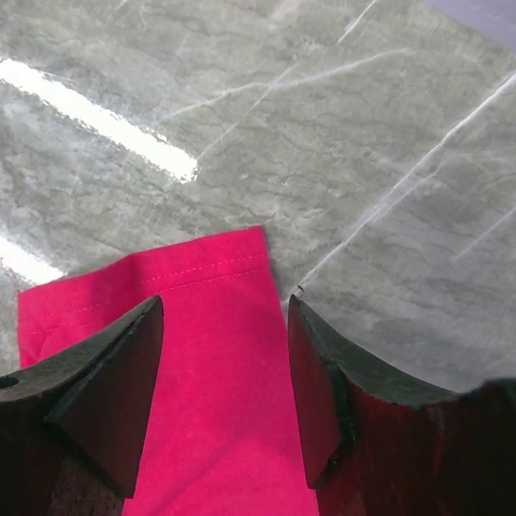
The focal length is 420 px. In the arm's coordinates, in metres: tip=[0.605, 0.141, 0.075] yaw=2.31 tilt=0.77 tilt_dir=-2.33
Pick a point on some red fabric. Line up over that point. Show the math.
Red fabric: at (221, 446)
Spot straight below the gripper: (236, 282)
Gap right in the image ≈ -0.007 m
Gap up in the image ≈ -0.085 m
Image right, in the arm's axes = (cos(yaw), sin(yaw)) = (cos(2.31), sin(2.31)) = (-0.674, 0.739)
Image up, in the arm's axes = (-sin(yaw), cos(yaw)) = (-0.739, -0.674)
Move = gap right * image right + gap up * image up = -0.007 * (-0.674, 0.739) + (-0.085) * (-0.739, -0.674) = (0.068, 0.052) m
Target = tip + move = (0.605, 0.141) + (0.068, 0.052) = (0.673, 0.193) m
Distance to move = sqrt(0.068^2 + 0.052^2) = 0.086 m
Lined up already (within 0.02 m)? 0.086 >= 0.02, so no
